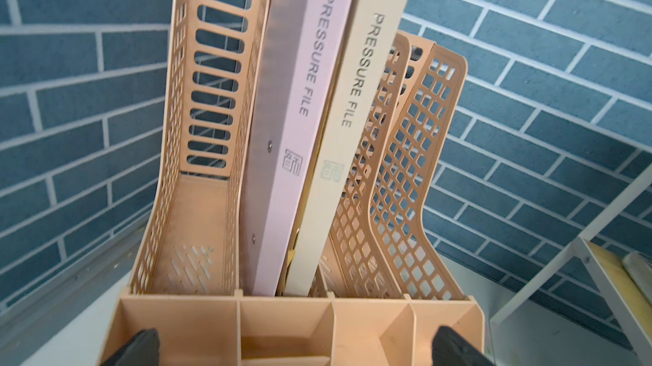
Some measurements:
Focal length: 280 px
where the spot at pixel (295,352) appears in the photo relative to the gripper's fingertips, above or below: below
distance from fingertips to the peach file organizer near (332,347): 16.9 centimeters
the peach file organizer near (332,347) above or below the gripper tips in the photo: below
